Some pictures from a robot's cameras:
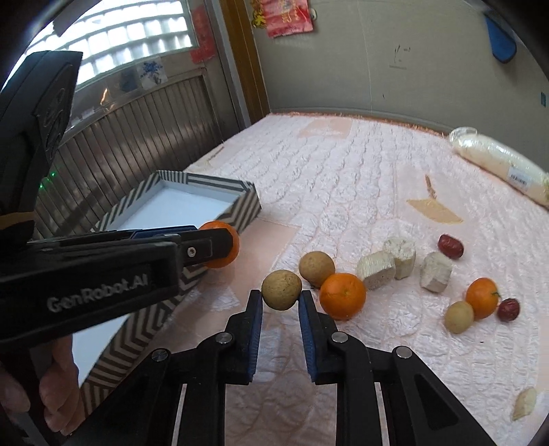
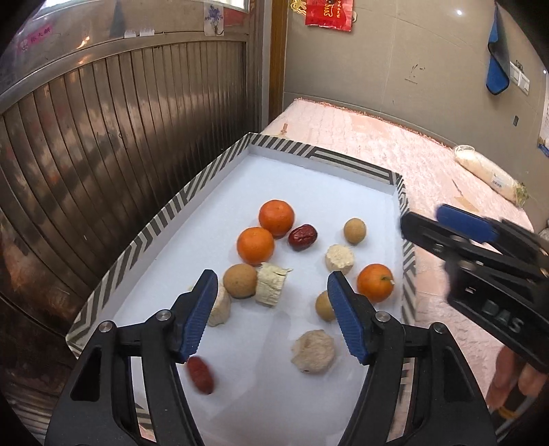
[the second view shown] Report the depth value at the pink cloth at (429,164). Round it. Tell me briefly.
The pink cloth at (429,164) sits 36 centimeters from the camera.
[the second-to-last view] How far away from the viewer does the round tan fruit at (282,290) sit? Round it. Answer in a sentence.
The estimated depth of the round tan fruit at (282,290) from the camera is 12 centimeters.
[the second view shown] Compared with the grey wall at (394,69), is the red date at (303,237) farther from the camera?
No.
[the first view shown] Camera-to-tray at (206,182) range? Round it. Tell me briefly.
The scene depth at the tray at (206,182) is 26 centimeters.
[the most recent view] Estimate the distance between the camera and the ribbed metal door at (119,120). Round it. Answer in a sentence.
The range from the camera to the ribbed metal door at (119,120) is 21 centimeters.
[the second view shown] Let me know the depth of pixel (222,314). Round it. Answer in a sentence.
Seen from the camera, pixel (222,314) lies at a depth of 14 centimeters.
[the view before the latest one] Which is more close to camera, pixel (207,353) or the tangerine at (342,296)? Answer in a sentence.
Comparing pixel (207,353) with the tangerine at (342,296), the nearer to the camera is pixel (207,353).
